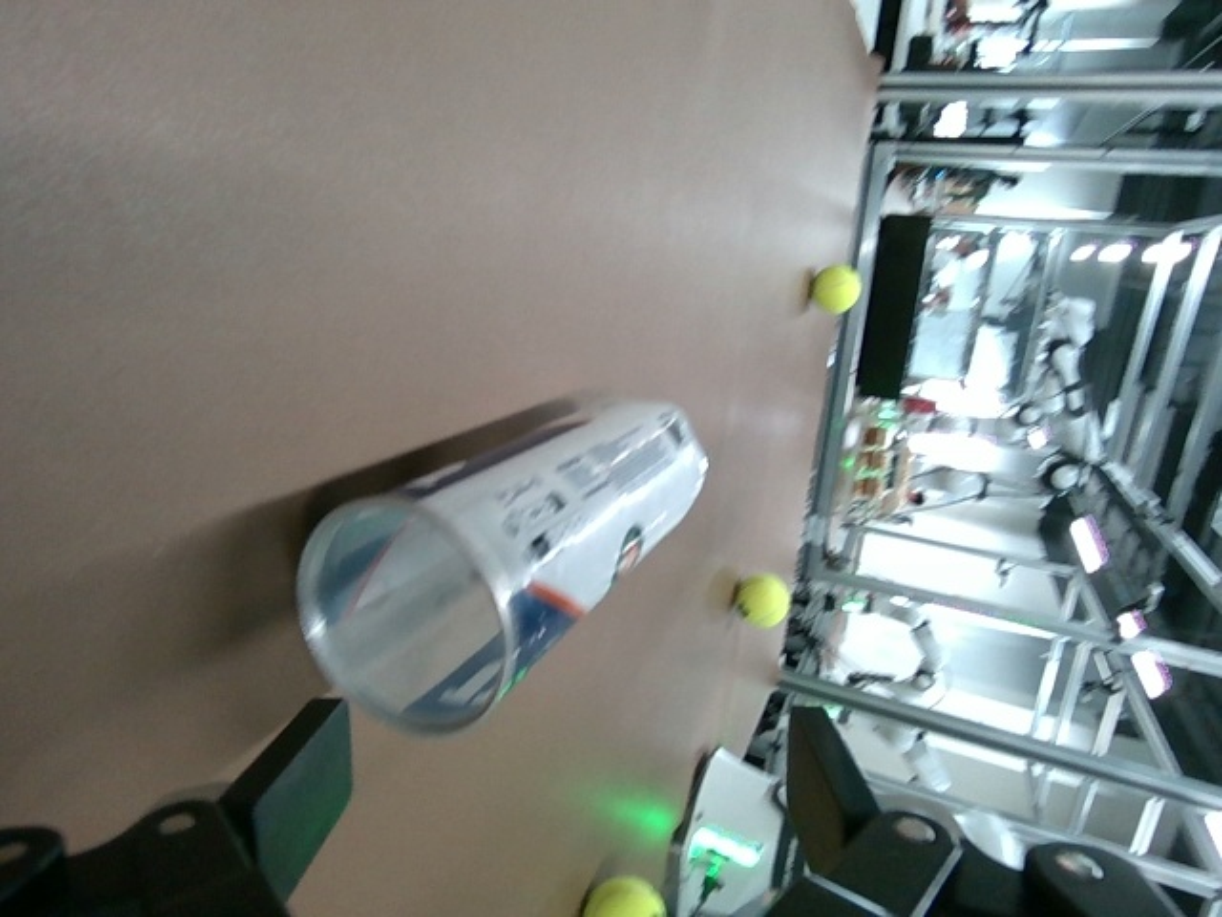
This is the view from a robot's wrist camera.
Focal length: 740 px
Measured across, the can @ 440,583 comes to 6.4 centimetres.
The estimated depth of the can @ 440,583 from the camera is 24.2 centimetres.
